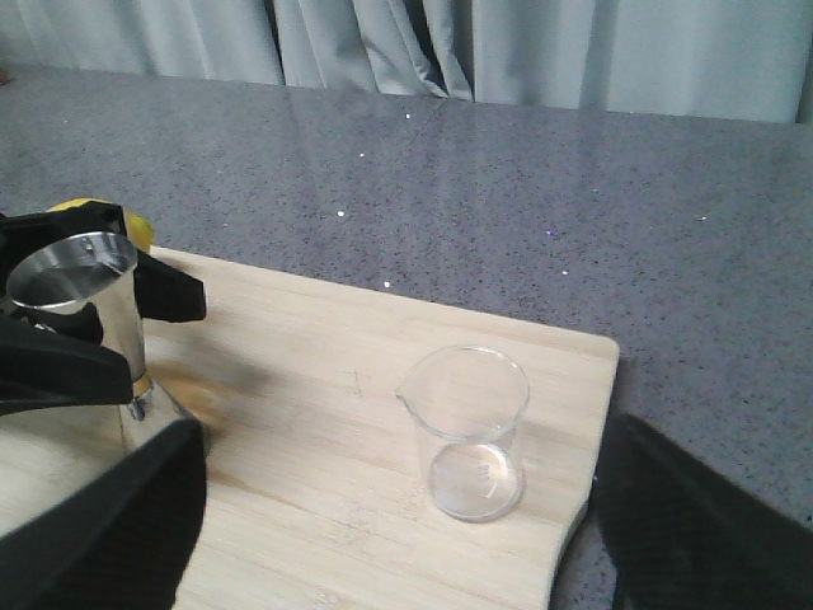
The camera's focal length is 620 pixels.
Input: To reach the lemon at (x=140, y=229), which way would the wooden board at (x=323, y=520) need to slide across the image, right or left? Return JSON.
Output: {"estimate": "left"}
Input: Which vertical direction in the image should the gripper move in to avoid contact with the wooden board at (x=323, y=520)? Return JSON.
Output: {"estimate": "up"}
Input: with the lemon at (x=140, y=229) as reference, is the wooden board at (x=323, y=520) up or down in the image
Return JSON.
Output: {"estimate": "down"}
